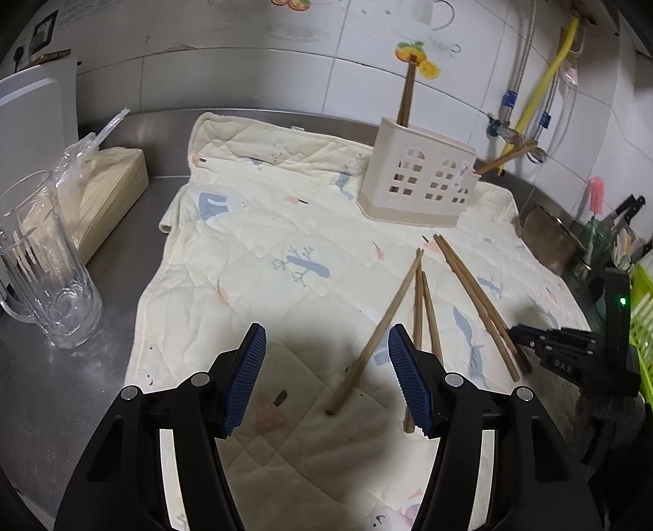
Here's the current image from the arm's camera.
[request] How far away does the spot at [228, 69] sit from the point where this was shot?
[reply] The depth is 303 millimetres.
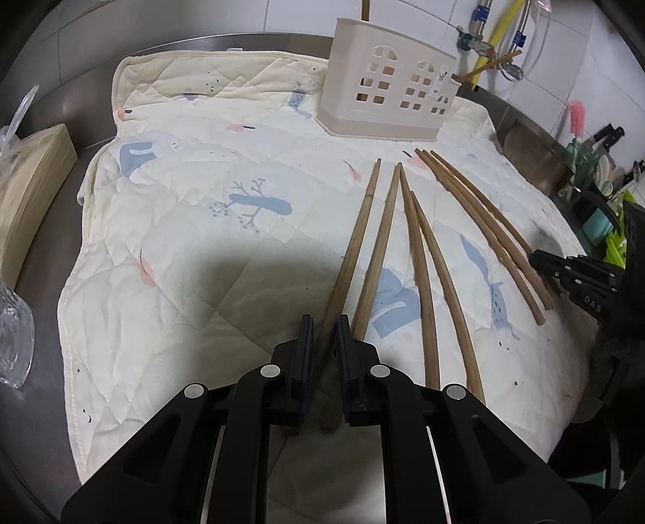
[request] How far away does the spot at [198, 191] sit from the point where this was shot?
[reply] The depth is 171 millimetres.
